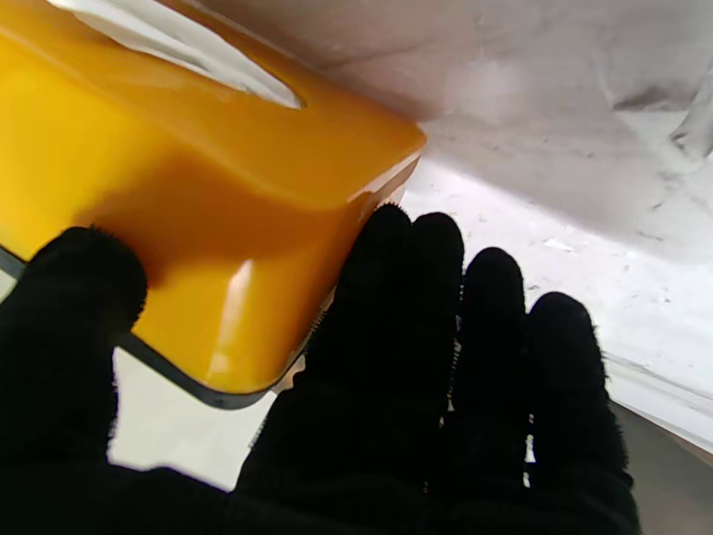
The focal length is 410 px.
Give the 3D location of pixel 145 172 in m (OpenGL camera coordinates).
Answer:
(-0.044, 0.020, -0.087)

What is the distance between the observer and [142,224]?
0.092 metres

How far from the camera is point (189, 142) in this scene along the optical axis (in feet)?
0.272

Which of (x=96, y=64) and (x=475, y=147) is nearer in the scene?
(x=96, y=64)

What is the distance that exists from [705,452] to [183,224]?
19.06 inches

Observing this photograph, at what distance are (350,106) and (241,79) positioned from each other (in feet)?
0.140

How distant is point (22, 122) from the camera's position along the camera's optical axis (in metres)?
0.093

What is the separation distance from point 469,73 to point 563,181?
53mm

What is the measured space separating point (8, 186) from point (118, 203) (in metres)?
0.037

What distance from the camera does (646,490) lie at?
1.187 feet

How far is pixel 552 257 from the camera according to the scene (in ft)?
0.658

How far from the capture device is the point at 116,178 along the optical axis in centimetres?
8.9

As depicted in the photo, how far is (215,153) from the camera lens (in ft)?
0.274

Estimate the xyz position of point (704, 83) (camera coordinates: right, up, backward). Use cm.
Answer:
(7.8, 4.1, -8.8)

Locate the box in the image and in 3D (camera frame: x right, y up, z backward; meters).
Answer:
[189,186], at (-0.035, 0.017, -0.085)

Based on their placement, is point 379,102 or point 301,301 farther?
point 379,102

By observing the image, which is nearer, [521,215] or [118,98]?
[118,98]

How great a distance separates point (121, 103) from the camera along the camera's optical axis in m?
0.084
